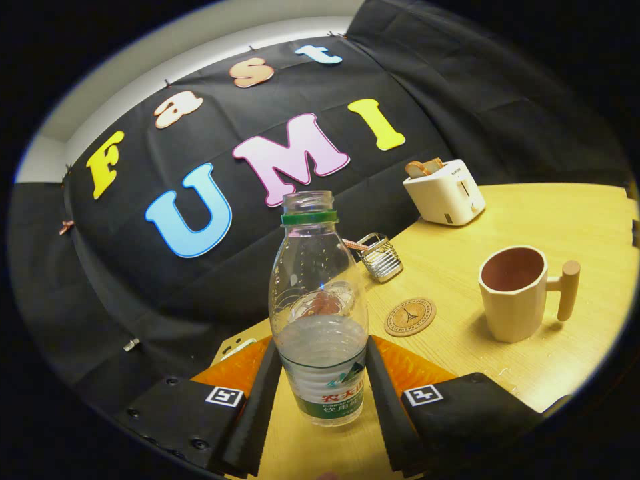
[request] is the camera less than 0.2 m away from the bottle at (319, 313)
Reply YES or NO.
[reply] YES
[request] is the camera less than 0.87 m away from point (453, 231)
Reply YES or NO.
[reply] YES
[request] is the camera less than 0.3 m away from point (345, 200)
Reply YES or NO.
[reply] NO
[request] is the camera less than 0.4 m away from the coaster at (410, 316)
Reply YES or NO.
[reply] YES
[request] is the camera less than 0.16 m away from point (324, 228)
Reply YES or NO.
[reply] YES
